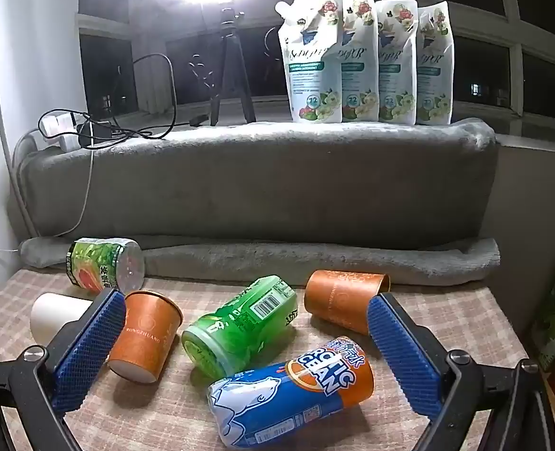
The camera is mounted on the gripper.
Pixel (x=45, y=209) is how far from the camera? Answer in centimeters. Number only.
44.1
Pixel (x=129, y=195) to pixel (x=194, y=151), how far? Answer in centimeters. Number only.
13.7
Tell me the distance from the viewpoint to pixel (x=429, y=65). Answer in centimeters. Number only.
39.6
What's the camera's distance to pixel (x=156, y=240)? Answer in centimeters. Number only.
42.7
